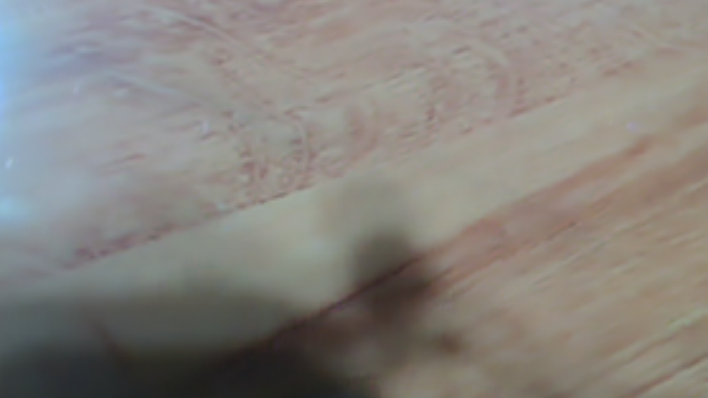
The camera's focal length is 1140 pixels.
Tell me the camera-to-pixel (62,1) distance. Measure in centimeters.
32.8 cm
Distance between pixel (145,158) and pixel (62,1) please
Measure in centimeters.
5.1 cm
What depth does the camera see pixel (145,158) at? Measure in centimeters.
33.7 cm
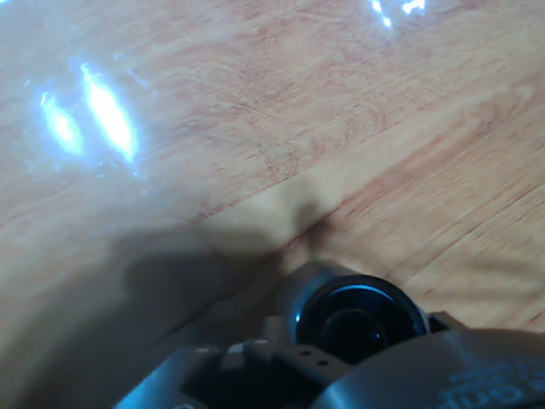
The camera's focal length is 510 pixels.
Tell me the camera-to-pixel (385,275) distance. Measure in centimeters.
37.7 cm
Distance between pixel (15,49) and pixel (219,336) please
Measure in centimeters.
21.8 cm
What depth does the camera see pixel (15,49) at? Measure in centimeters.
30.2 cm
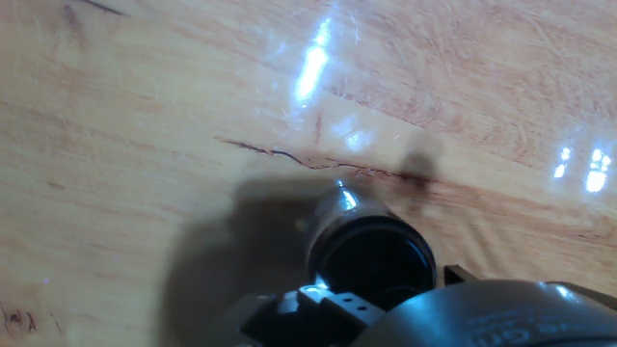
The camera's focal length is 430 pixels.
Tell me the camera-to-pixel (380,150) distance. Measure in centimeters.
31.9 cm
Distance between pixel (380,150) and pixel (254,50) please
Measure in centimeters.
11.5 cm
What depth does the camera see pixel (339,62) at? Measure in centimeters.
31.0 cm
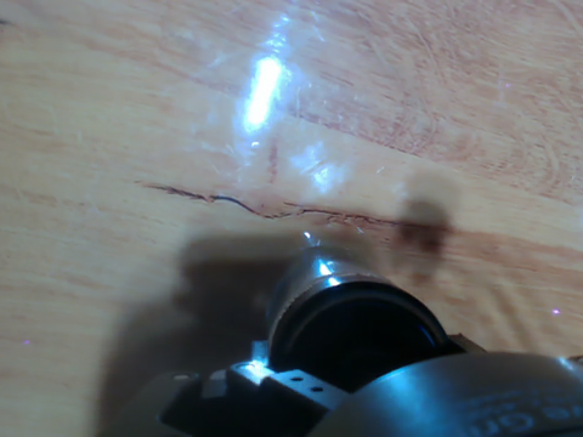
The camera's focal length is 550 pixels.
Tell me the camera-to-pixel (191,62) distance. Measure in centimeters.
28.4 cm
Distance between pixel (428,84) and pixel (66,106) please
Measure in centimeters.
19.0 cm
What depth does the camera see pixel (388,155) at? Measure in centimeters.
29.8 cm
